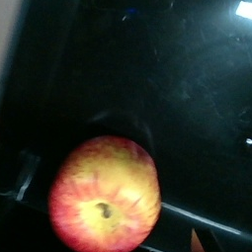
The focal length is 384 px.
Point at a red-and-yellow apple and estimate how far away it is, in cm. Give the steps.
Position in the image: (105, 197)
Edges: (49, 196), (160, 196)
Size in pixels = 160 - 49 = 111 px
True size ~ 6.9 cm
Distance from the camera = focal length * true size / size in pixels = 384 * 6.9 / 111 = 23.9 cm
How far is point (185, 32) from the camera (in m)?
0.26
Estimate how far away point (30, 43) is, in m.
0.19
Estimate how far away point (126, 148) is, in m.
0.25
